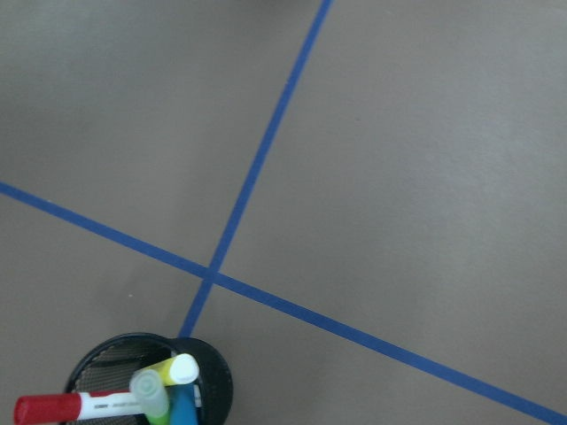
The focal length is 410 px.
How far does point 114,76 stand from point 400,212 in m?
0.31

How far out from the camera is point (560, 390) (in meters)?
0.31

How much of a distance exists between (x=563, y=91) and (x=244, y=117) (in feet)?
0.99

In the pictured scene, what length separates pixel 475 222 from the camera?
13.77 inches

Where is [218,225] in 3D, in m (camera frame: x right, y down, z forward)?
(-0.058, 0.013, 0.364)

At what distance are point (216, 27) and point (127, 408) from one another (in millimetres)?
362

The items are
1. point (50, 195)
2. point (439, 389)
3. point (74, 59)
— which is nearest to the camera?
point (439, 389)

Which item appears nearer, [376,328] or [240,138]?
[376,328]

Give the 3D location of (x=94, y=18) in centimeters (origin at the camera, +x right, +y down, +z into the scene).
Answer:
(-20.5, -20.9, 44.1)

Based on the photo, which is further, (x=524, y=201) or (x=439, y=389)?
(x=524, y=201)

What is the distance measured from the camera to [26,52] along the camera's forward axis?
434 millimetres

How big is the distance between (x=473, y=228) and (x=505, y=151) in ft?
0.26

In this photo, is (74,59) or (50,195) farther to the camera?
(74,59)

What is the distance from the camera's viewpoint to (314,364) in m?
0.33

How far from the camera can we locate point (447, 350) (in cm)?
32.2

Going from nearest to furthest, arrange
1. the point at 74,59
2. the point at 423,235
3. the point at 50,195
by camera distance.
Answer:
the point at 423,235
the point at 50,195
the point at 74,59

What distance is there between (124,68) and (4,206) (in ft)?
0.58

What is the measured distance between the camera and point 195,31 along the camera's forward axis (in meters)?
0.43

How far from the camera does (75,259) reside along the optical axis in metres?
0.36

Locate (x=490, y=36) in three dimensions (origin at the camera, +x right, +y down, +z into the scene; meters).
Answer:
(0.204, -0.172, 0.402)

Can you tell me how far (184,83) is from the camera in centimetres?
41.0

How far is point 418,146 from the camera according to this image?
37.3cm

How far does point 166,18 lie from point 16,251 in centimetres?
27.8
